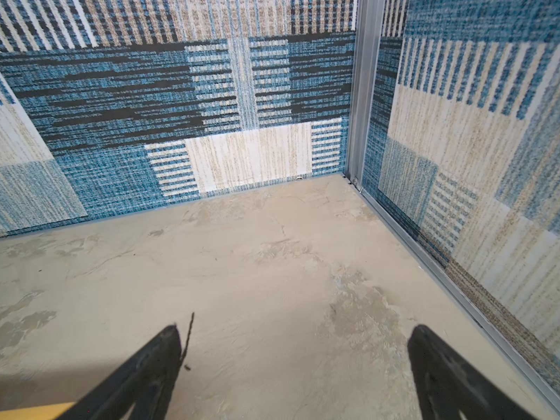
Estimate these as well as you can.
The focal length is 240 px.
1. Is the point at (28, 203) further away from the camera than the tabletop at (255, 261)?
Yes
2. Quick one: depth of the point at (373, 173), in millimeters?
509 mm
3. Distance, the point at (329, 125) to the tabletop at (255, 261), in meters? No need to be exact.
0.32 m
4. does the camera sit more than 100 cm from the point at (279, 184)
No
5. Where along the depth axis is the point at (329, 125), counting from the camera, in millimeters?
507 mm
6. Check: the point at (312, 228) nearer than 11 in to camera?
No
